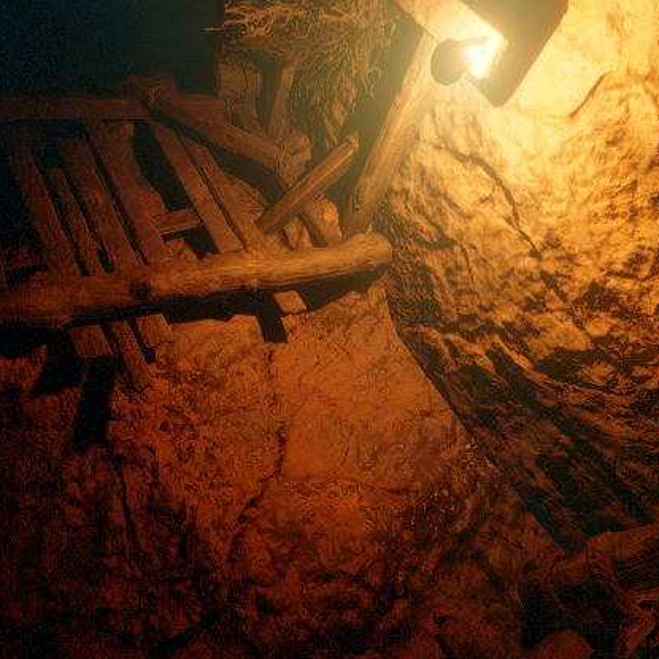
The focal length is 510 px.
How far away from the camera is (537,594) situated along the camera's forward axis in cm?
359

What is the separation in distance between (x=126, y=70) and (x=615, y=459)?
23.8 feet

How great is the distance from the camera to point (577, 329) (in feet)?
12.5

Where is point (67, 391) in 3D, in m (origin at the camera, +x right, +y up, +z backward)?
(-2.02, -0.49, -3.75)

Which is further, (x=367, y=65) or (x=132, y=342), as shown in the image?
(x=367, y=65)

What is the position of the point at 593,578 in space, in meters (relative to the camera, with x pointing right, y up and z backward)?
(1.67, -1.60, -3.18)

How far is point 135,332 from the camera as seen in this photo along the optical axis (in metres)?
4.14

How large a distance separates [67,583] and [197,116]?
15.1 ft

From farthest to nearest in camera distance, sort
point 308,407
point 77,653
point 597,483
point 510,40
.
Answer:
point 308,407
point 597,483
point 510,40
point 77,653

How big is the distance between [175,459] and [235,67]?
14.7 feet

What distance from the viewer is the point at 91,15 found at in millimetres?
7403

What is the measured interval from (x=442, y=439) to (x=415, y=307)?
1.36 m

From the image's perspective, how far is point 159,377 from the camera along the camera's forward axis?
4.08 meters

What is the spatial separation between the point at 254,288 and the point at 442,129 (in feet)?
6.95

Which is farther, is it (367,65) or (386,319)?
(386,319)

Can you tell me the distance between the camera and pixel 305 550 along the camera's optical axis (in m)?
3.64

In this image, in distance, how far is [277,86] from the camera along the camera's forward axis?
19.4ft

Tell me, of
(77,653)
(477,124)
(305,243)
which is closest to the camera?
(77,653)

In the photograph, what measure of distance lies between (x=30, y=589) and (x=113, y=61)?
6.69 metres

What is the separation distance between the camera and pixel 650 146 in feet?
10.9

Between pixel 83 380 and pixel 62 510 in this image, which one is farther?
pixel 83 380

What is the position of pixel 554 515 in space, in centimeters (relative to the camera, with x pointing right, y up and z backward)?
(194, -163, -438)

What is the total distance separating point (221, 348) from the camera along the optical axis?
4470 millimetres
